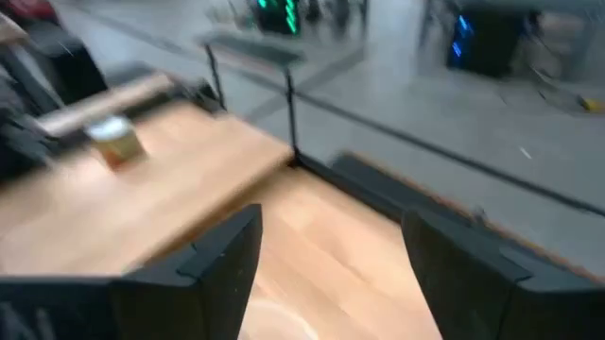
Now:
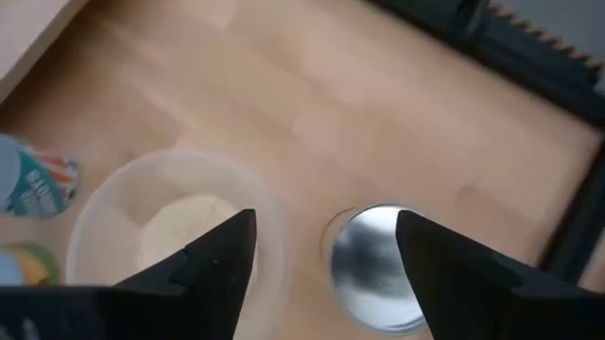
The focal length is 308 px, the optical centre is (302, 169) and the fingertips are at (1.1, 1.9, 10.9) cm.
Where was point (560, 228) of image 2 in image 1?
out of view
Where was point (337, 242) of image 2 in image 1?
out of view
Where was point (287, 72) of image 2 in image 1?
[340, 263]
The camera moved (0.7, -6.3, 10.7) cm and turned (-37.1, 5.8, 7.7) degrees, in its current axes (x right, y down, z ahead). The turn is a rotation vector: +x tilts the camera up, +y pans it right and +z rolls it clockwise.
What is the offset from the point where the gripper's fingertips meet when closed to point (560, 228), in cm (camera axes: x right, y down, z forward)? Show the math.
In image 1: out of view, so can't triangulate
Estimated depth ≈ 25.7 cm
Right of the camera ≈ 21.8 cm
Down from the camera ≈ 4.9 cm
From the fingertips = (right, down, depth) - fingertips = (21.8, 4.9, 25.7) - (1.1, 1.9, 10.9) = (20.7, 3.0, 14.8) cm
Between the fingers? no
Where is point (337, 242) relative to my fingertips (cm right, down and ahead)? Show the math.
In image 1: out of view, so can't triangulate
Estimated depth ≈ 16.9 cm
Right of the camera = (x - centre x) · depth / focal length = (337 - 302) · 16.9 / 308 = 1.9 cm
Down from the camera = (y - centre y) · depth / focal length = (242 - 169) · 16.9 / 308 = 4.0 cm
From the fingertips = (right, down, depth) - fingertips = (1.9, 4.0, 16.9) - (1.1, 1.9, 10.9) = (0.8, 2.1, 6.0) cm
Between the fingers? no
